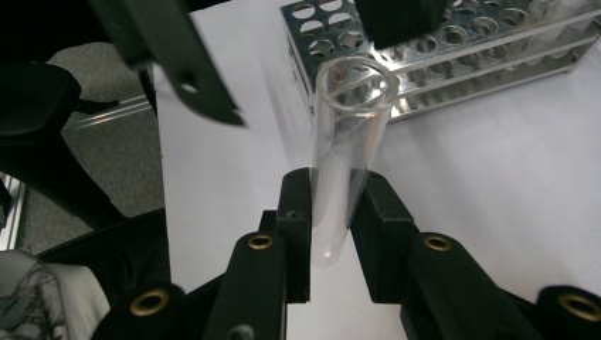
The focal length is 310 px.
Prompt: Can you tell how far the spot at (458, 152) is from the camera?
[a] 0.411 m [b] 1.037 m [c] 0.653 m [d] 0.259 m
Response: [d]

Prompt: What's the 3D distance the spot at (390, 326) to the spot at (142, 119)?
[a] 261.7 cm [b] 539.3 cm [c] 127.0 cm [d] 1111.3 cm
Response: [c]

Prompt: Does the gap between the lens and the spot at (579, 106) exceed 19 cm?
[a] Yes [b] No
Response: [a]

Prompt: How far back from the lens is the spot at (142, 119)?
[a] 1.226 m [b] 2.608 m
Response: [a]

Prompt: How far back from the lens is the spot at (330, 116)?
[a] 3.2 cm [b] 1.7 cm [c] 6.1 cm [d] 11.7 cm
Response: [c]

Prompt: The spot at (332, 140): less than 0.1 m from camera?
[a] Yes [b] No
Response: [a]

